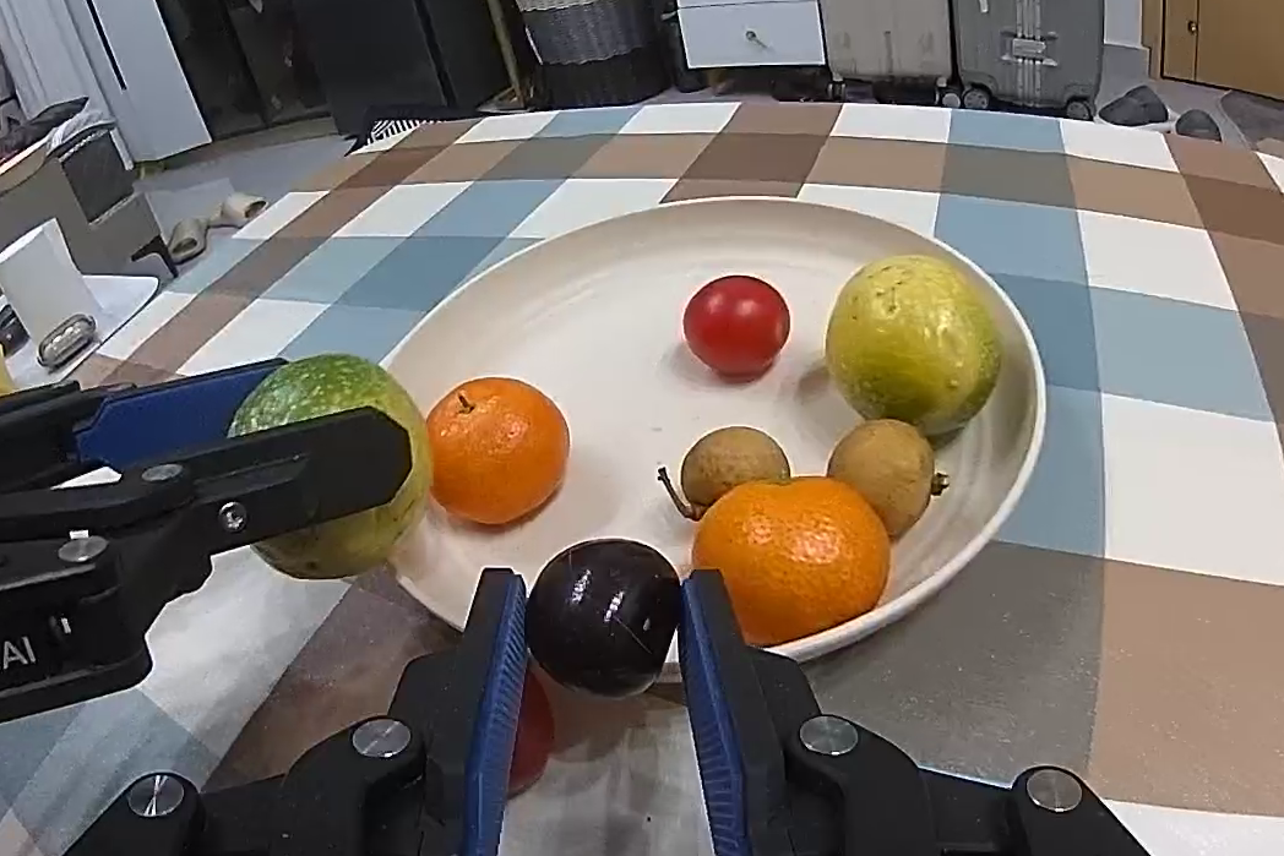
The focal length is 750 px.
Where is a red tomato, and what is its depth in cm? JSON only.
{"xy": [736, 320], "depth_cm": 21.8}
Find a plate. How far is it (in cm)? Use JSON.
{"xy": [580, 314], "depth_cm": 27.6}
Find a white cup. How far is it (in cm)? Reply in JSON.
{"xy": [36, 270], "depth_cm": 63.5}
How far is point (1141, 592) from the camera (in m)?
0.143
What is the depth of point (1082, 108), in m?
1.396
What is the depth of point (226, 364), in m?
0.336
